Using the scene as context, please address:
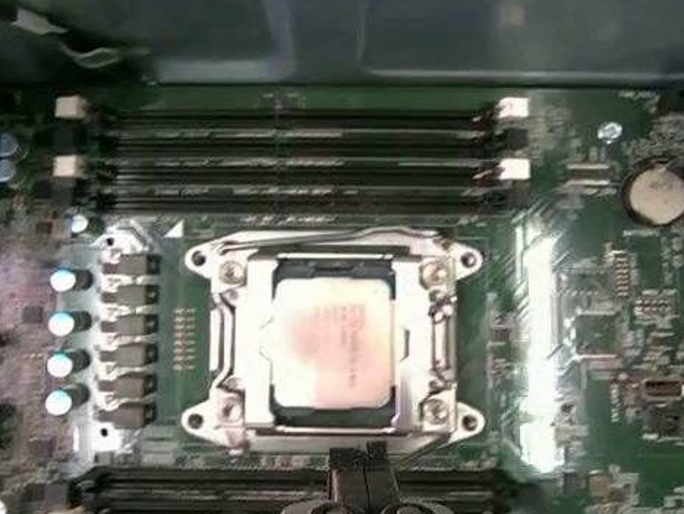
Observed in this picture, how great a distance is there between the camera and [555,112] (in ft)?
0.688

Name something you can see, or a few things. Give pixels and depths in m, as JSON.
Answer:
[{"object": "green motherboard", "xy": [621, 325], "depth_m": 0.206}, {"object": "cpu cover", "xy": [235, 325], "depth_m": 0.198}]

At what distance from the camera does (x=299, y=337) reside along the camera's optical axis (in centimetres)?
19.5

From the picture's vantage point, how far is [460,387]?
0.203 metres

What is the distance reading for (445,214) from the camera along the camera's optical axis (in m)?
0.205

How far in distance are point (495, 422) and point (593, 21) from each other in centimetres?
13.1

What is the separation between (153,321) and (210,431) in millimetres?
43

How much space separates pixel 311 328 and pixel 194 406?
0.162 ft

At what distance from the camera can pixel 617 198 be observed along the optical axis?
208mm

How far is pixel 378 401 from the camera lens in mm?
194

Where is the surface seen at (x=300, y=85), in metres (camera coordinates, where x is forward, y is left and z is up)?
(0.209, 0.015, 0.062)

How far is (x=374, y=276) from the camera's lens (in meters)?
0.199

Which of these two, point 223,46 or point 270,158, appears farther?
point 270,158

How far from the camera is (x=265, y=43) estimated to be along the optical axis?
18.0 centimetres

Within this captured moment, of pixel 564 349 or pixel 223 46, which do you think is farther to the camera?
pixel 564 349

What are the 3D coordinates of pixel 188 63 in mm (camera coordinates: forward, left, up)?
(197, 53, 66)

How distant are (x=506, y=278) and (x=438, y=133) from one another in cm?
5.6
